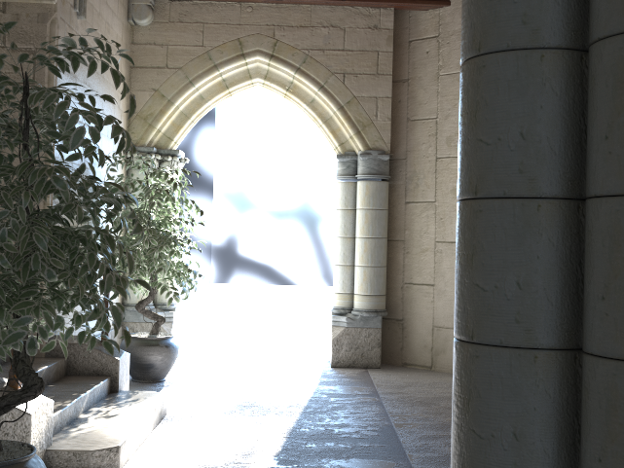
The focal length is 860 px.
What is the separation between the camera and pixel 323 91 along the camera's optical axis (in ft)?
23.0

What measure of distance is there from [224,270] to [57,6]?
426 cm

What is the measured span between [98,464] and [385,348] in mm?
3955

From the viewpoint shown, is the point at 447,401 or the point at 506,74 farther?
the point at 447,401

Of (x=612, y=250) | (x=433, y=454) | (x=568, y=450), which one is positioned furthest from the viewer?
(x=433, y=454)

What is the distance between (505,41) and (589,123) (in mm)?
187

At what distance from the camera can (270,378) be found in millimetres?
6284

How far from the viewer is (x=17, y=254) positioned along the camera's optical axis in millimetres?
2483

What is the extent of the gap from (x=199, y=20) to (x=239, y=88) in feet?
2.07

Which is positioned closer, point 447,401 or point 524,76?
point 524,76

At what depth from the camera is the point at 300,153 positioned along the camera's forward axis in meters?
8.87

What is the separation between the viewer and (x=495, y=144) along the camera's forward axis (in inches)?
53.1

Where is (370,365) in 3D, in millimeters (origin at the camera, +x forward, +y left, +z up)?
(6947, -472, -1059)

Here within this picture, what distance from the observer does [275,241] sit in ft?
29.0

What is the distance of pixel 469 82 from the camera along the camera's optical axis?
140 cm

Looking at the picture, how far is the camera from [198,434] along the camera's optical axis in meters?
4.41

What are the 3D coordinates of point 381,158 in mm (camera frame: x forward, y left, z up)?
(6970, -562, 616)

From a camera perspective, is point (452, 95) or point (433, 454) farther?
point (452, 95)

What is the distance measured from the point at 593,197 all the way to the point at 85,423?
10.8ft

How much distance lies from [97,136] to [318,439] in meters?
2.35

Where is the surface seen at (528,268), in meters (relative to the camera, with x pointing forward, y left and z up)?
(1.32, -0.33, -0.05)

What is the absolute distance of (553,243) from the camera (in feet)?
4.30

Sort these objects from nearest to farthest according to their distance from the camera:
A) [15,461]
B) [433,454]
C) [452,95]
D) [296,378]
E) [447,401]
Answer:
1. [15,461]
2. [433,454]
3. [447,401]
4. [296,378]
5. [452,95]
